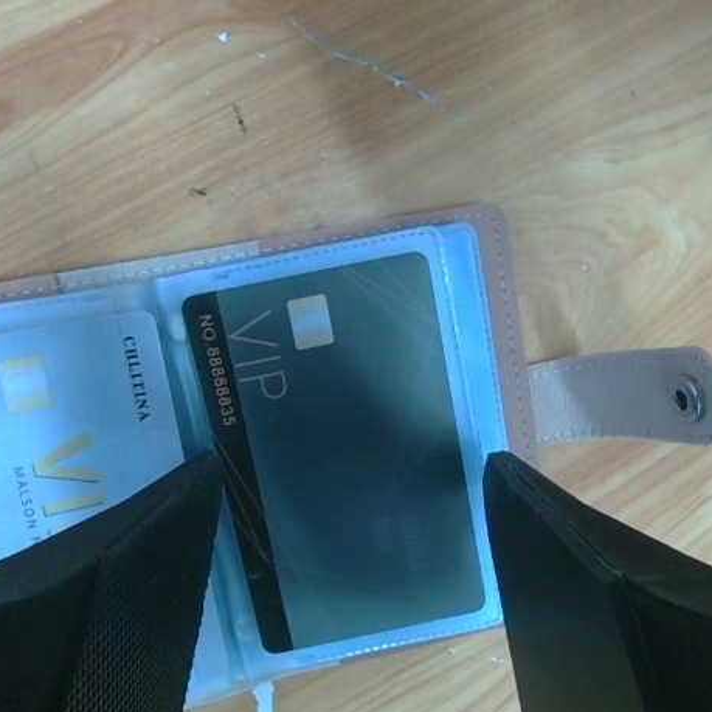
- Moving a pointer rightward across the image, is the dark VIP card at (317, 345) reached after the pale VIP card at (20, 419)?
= yes
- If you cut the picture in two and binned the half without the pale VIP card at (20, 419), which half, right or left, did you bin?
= right
